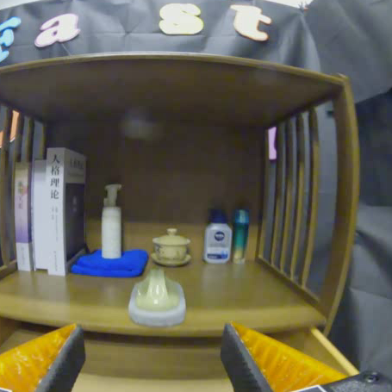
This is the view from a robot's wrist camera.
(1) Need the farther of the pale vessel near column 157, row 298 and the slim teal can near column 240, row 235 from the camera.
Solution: the slim teal can
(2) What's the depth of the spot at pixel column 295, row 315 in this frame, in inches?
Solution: approximately 13.5 in
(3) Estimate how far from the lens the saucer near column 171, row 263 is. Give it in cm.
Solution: approximately 57.2 cm
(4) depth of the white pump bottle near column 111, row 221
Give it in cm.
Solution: approximately 58.4 cm
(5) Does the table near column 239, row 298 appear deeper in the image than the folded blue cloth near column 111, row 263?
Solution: no
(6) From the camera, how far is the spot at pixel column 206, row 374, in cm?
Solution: approximately 31.7 cm
